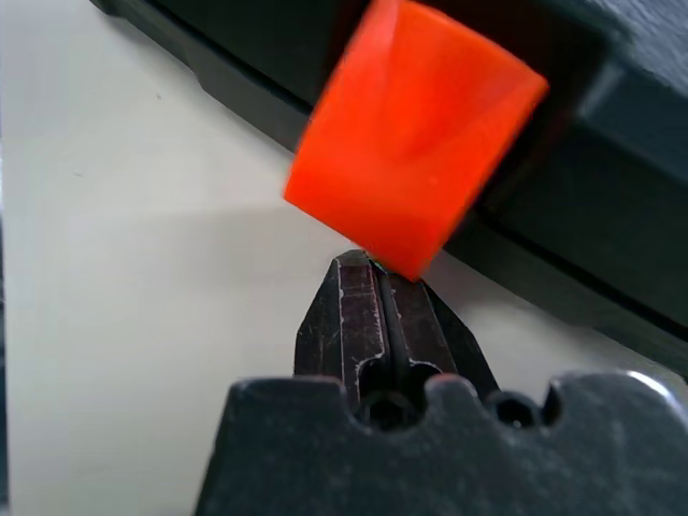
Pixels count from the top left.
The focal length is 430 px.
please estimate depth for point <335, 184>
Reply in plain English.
Depth: 6.9 centimetres.
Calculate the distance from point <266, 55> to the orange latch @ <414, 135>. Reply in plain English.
It comes to 3.7 centimetres.
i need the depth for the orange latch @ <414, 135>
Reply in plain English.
It's about 6.4 centimetres away.
